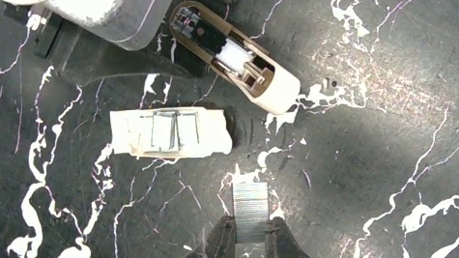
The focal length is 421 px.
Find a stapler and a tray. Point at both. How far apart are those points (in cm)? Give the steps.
Stapler: pixel (234, 56), depth ≈ 24.5 cm
Tray: pixel (169, 131), depth ≈ 26.7 cm
Gap in the image plane ≈ 6.0 cm
Depth gap = 26.7 - 24.5 = 2.2 cm
Straight-line distance = √(gap in the image plane² + depth gap²) = √(6.0² + 2.2²) = 6.4 cm
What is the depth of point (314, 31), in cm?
25.5
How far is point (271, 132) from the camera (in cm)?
26.9
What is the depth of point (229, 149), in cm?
26.1
